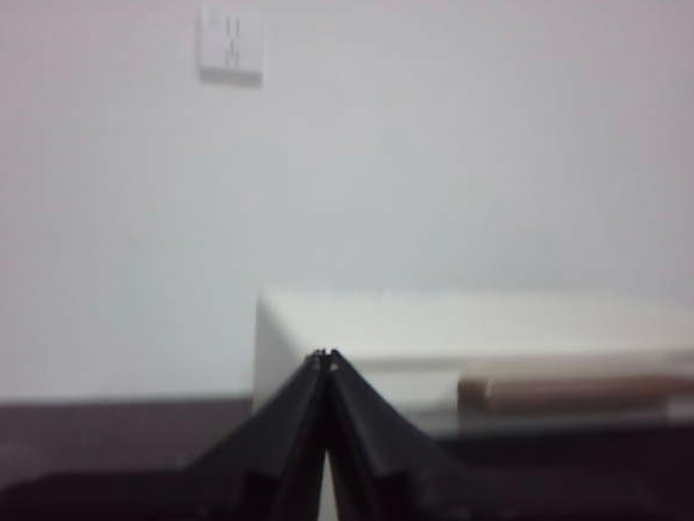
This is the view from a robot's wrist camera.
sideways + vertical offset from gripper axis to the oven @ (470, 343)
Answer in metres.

right by 0.081, down by 0.079

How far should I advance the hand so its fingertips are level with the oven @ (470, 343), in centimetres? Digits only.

16.2

